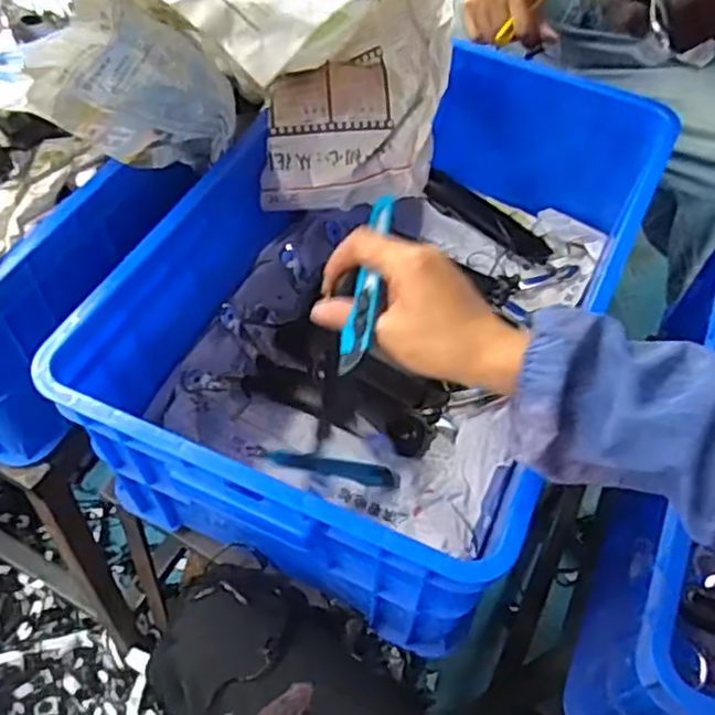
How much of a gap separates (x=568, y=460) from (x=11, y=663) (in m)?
0.92

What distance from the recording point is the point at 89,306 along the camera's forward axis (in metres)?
0.53

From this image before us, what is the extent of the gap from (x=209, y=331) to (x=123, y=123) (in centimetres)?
21.5

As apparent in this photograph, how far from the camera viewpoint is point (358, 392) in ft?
2.24

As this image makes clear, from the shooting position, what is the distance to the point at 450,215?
2.687ft

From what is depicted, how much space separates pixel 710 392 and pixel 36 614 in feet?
3.27

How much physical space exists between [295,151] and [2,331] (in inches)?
11.39

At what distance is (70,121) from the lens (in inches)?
19.79

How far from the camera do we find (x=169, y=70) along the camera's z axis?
517 mm

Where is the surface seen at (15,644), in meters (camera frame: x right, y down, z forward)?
(-0.479, 0.403, 1.014)

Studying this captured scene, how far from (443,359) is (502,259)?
41.1 cm

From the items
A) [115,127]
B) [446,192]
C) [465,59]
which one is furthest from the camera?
[446,192]

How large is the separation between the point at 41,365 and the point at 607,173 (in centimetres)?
57.7

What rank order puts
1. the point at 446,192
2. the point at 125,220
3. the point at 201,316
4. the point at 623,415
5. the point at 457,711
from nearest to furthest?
the point at 623,415
the point at 125,220
the point at 201,316
the point at 446,192
the point at 457,711

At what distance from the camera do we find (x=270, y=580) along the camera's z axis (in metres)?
0.61

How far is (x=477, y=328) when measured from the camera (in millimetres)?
410

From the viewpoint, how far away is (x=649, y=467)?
37.1 cm

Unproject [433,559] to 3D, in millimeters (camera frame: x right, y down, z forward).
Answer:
(45, 120, 429)

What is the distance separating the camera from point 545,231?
0.82 m

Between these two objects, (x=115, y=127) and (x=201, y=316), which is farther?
(x=201, y=316)

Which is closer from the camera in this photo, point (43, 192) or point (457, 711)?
point (43, 192)

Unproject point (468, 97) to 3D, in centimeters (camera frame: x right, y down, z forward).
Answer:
(11.9, -27.9, 77.5)

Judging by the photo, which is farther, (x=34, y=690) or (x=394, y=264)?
(x=34, y=690)
